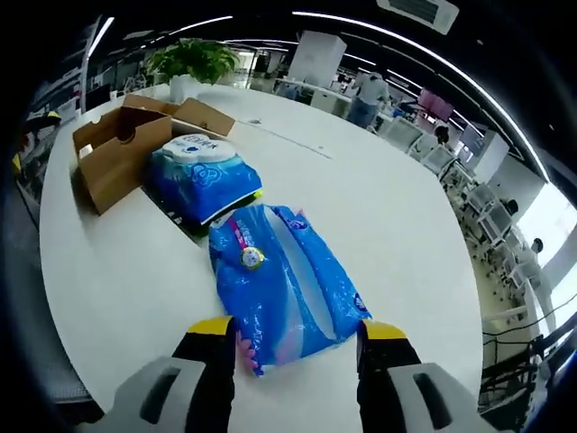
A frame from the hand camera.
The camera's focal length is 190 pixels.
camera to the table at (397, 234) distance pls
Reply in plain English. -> I'd estimate 28.9 cm.
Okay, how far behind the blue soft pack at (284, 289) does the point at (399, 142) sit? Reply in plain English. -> About 164.4 cm further away.
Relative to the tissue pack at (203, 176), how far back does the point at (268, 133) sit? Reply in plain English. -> About 26.8 cm further away.
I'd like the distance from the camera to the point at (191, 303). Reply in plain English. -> That's 14.1 cm.
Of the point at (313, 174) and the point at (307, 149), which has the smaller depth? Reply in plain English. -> The point at (313, 174) is nearer the lens.
